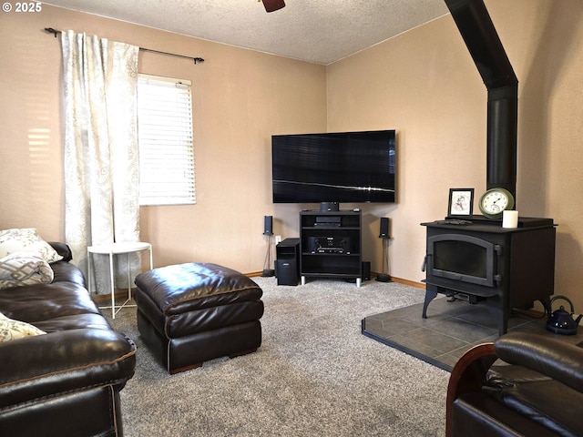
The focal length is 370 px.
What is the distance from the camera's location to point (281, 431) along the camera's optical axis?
1615 millimetres

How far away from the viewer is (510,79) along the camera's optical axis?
2.73 metres

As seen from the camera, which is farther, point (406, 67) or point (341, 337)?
point (406, 67)

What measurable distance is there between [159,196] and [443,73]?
3.14 metres

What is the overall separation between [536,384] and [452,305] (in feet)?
7.66

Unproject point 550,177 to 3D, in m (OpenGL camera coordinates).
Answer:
(2.02, 0.32, -2.88)

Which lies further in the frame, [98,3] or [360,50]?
[360,50]

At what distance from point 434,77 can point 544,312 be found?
2371mm

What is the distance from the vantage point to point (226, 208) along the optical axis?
4344 millimetres

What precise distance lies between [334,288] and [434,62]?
2533 mm

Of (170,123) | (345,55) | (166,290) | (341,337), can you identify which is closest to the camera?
(166,290)

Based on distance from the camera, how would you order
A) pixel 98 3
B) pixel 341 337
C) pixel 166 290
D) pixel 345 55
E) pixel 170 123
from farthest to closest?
pixel 345 55
pixel 170 123
pixel 98 3
pixel 341 337
pixel 166 290

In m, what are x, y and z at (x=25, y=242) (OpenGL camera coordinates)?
(-1.96, -0.18, -2.72)

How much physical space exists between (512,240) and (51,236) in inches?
147

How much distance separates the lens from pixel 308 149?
14.0 ft

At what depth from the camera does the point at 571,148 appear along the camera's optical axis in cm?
275

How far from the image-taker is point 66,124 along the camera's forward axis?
329cm

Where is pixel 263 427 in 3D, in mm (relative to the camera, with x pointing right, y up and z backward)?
(-124, -931, -1643)

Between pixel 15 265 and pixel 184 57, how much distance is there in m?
2.69

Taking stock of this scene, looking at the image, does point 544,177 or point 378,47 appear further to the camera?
point 378,47

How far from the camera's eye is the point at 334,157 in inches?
166

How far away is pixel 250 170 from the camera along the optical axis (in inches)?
177

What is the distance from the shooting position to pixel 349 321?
2973 millimetres
